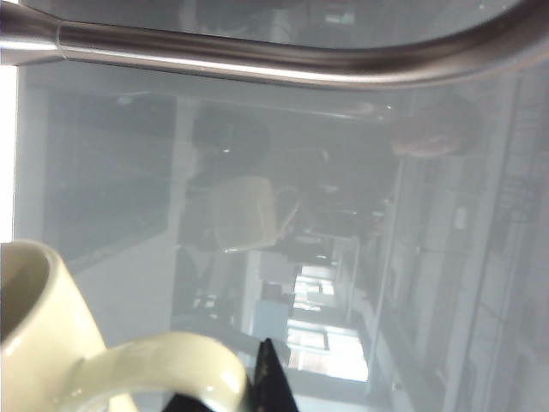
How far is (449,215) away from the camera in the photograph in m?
0.31

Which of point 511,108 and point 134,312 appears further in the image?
point 134,312

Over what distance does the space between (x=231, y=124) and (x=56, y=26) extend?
5.20 inches

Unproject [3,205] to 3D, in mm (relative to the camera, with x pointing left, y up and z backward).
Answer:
(228, -1, -324)

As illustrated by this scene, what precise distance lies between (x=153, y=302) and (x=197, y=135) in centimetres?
15.3

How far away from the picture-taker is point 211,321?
344 mm

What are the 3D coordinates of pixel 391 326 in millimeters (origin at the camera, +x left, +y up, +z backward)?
(-95, -103, -330)

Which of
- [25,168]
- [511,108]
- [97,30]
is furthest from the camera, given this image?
[25,168]

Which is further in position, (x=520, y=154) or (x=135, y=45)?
(x=520, y=154)

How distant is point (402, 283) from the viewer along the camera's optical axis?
32.2cm

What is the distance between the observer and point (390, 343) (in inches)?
13.12

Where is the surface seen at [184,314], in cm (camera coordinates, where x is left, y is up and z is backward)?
(8.3, -9.7, -34.5)

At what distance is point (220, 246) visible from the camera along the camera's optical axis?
0.33m

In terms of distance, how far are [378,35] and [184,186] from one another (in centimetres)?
19.4

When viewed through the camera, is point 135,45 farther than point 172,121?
No

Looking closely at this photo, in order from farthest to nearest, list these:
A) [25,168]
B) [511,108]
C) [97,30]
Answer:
[25,168] → [511,108] → [97,30]

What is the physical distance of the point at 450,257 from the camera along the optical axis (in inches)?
12.42

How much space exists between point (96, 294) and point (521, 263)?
14.11 inches

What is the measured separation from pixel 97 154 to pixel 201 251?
119 millimetres

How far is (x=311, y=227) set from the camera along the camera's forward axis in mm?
322

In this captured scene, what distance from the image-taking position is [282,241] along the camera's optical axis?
0.33 m

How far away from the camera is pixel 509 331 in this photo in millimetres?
322

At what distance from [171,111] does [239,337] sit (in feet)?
0.67
